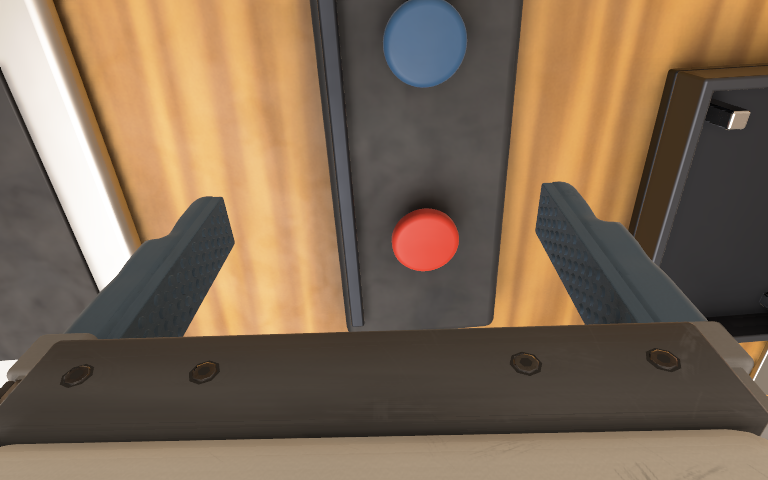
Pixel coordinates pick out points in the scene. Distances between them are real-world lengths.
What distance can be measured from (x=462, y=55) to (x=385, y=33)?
1.65 inches

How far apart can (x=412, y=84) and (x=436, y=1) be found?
0.135 ft

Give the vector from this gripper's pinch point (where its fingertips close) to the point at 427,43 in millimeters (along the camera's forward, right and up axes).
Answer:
(70, 23, 92)

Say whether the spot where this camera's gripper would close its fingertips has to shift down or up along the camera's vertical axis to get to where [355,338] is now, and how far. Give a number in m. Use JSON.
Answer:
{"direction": "down", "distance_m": 0.026}

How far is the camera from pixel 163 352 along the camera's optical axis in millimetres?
76

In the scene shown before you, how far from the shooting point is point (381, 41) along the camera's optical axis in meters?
0.256

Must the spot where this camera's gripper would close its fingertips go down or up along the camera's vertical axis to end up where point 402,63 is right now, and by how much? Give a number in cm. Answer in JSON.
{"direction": "up", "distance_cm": 8.3}

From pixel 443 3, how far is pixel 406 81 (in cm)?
4.1

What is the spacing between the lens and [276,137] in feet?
1.014

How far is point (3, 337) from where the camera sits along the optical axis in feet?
1.149

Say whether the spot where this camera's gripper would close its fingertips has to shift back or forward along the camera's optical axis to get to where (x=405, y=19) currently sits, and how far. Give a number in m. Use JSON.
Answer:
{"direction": "forward", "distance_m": 0.064}

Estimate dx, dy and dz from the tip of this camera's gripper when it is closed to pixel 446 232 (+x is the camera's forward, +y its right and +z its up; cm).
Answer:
(12.6, 4.1, -0.5)

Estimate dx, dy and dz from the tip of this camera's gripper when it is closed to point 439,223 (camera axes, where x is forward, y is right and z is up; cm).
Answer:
(12.3, 3.6, 0.1)

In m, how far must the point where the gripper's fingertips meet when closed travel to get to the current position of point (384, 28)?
0.140

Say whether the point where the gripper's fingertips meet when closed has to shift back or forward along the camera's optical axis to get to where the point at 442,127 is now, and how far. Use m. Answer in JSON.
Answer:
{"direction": "forward", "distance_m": 0.119}

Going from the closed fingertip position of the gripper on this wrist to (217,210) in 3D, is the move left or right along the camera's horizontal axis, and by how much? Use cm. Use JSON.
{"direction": "left", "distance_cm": 5.6}

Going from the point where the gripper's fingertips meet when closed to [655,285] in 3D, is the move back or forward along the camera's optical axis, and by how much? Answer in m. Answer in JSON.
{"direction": "back", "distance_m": 0.060}

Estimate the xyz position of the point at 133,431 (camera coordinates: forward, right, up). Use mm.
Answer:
(63, -35, -27)

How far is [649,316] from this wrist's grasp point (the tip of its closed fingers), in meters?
0.092

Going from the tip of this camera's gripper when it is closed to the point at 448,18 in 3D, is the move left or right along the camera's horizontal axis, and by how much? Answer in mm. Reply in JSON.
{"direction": "right", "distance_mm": 33}
